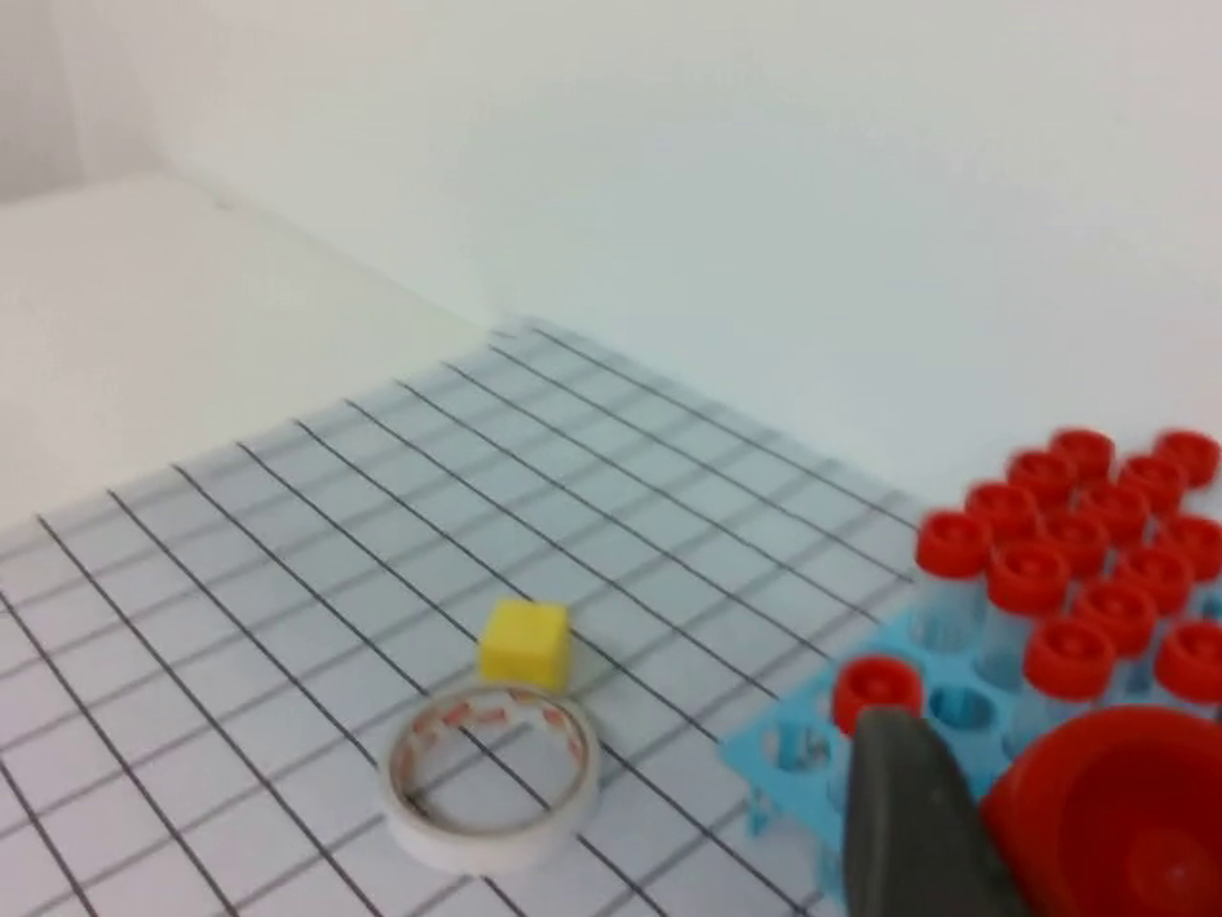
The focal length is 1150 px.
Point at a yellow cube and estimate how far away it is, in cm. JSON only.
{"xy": [524, 644], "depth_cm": 51.2}
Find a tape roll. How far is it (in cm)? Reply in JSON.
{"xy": [493, 851], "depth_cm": 43.9}
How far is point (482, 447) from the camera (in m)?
0.713
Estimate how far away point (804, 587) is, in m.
0.594
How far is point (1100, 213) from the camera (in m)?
0.504
